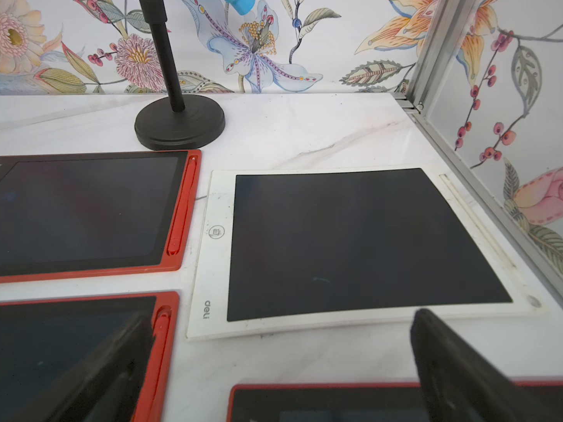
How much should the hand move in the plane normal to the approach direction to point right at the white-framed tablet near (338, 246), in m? 0.050 meters to the right; 0.054 meters down
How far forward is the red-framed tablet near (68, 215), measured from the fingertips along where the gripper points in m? about 0.132 meters
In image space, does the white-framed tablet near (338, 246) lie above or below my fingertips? above
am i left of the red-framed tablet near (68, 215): no
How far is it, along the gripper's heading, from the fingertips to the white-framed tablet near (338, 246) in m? about 0.113 meters
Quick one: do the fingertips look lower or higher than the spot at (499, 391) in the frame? higher
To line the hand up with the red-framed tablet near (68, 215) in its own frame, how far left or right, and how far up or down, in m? 0.189 meters to the left; 0.039 meters down
